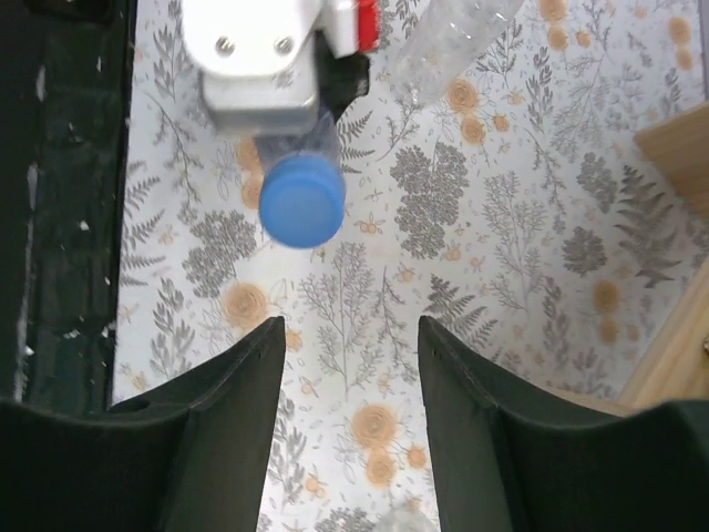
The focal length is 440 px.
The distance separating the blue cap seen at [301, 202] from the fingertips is 4.9 centimetres.
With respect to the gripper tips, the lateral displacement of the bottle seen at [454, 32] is 8.2 centimetres to the right.
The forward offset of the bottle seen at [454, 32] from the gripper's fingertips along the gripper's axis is 29.6 centimetres.
